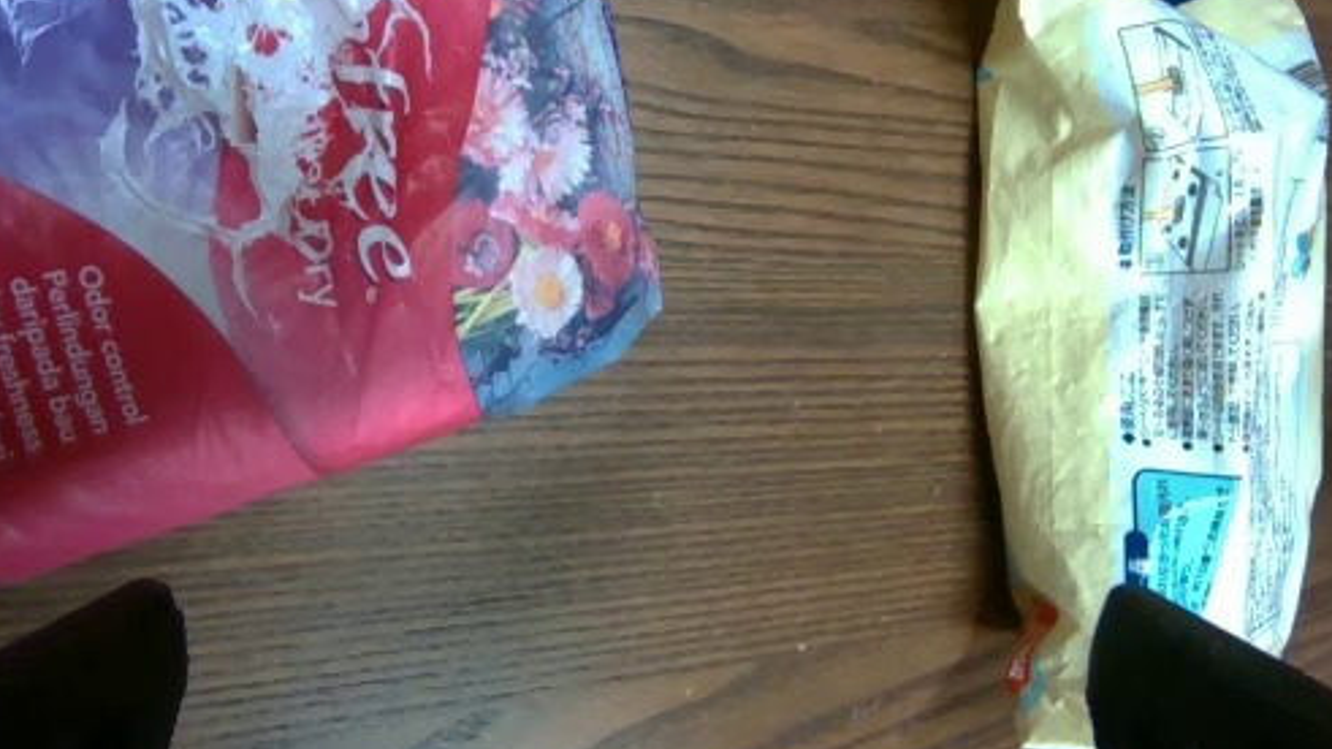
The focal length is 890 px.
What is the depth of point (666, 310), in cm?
21.3
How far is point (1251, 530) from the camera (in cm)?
22.7
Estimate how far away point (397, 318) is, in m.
0.13
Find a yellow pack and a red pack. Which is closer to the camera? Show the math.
Yellow pack: at (1165, 261), depth ≈ 22.1 cm
Red pack: at (242, 183), depth ≈ 12.4 cm
Depths: 12.4 < 22.1
Closer: red pack
